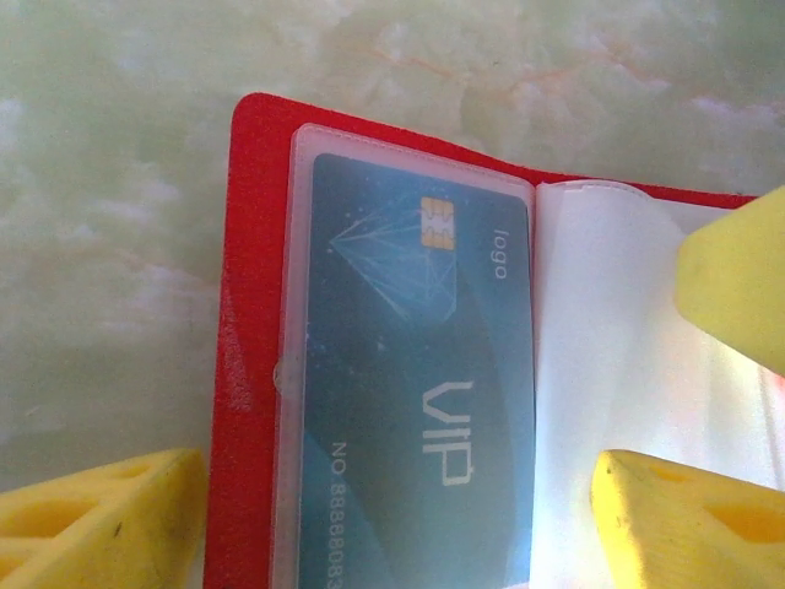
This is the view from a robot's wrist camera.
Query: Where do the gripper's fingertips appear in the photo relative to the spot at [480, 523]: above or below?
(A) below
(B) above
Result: (B)
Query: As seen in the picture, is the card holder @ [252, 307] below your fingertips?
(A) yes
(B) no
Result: (B)
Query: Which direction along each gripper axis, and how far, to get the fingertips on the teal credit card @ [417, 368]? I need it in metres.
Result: right by 0.004m, up by 0.013m, forward by 0.008m
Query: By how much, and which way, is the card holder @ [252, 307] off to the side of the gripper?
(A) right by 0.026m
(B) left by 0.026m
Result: (B)
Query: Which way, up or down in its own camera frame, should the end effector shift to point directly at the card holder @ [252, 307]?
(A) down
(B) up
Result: (B)
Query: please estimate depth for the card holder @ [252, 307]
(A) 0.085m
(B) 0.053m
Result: (A)
